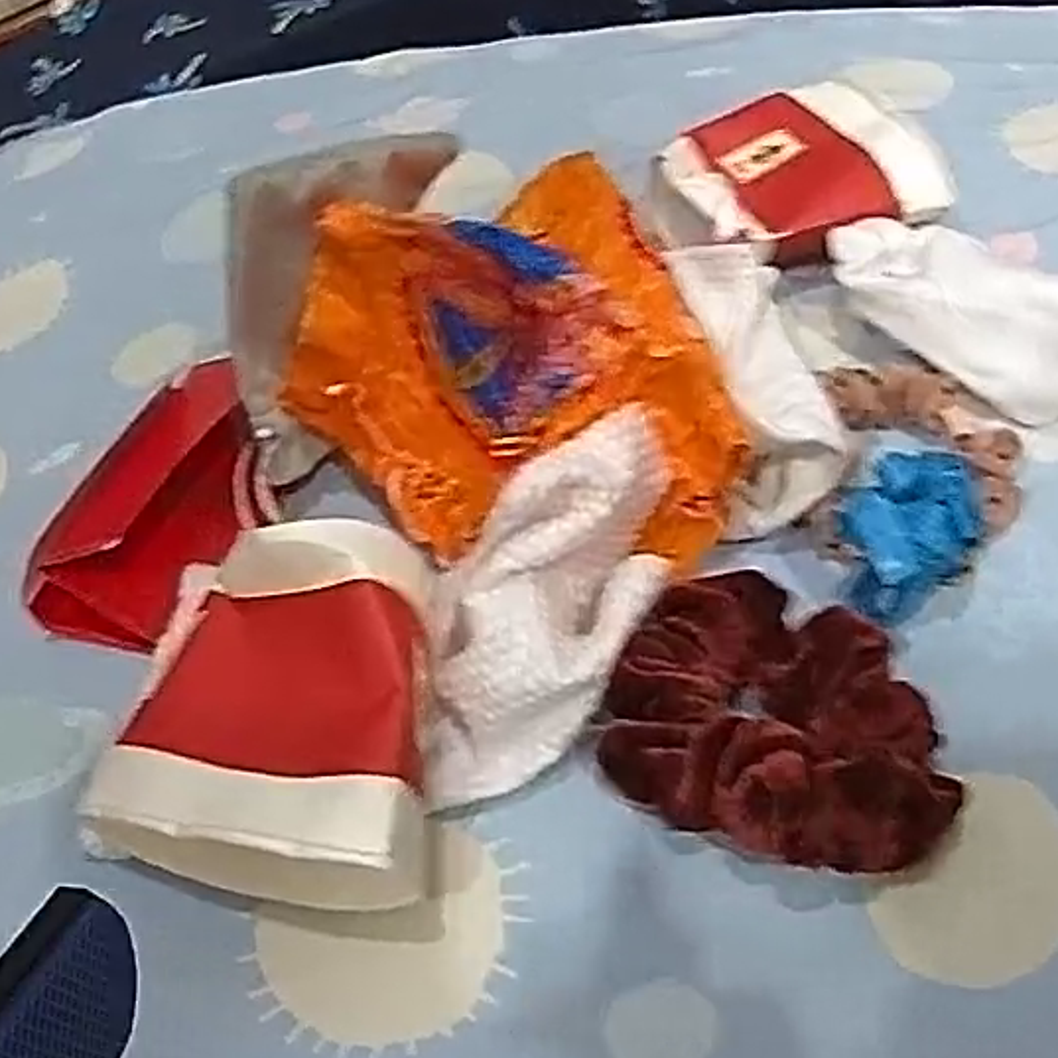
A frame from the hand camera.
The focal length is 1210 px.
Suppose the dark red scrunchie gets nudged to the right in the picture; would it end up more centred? no
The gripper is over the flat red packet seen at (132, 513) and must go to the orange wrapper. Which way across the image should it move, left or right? right
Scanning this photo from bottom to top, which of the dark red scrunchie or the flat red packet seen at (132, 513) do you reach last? the flat red packet
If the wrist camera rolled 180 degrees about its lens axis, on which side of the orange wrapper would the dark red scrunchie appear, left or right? left
